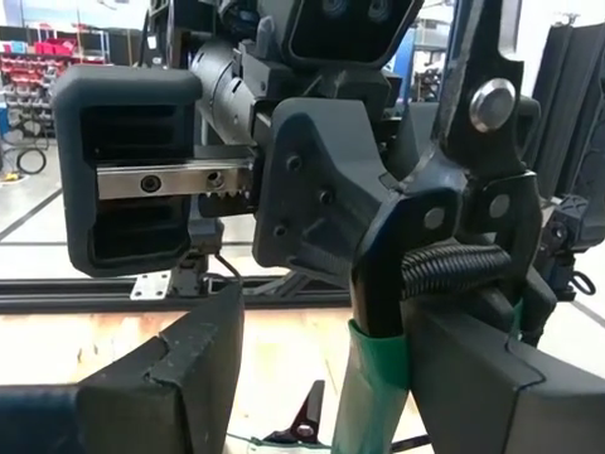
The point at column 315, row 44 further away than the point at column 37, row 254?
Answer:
no
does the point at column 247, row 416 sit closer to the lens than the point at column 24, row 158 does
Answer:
yes
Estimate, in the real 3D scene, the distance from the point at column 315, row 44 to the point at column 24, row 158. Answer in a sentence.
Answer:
In the real scene, the point at column 315, row 44 and the point at column 24, row 158 are separated by 588.2 centimetres, point to point.
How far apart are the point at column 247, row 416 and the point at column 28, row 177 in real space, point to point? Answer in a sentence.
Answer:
The real-world distance between the point at column 247, row 416 and the point at column 28, row 177 is approximately 504.3 centimetres.
